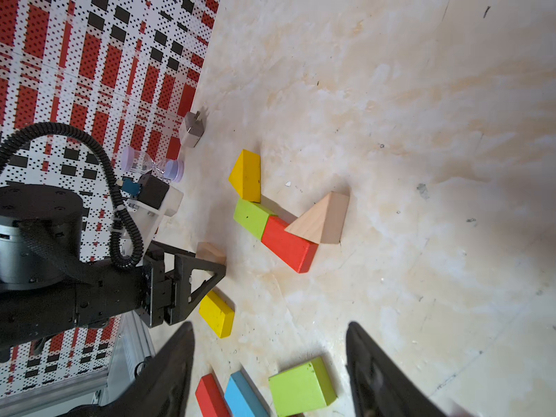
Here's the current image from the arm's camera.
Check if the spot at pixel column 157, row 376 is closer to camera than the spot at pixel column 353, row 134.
Yes
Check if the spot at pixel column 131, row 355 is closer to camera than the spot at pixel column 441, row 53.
No
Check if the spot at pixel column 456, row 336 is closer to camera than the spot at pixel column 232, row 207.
Yes
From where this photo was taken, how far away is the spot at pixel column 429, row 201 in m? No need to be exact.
0.17
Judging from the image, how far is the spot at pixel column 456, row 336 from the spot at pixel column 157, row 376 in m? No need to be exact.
0.17
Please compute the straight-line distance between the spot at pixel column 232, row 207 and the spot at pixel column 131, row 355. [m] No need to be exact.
0.47
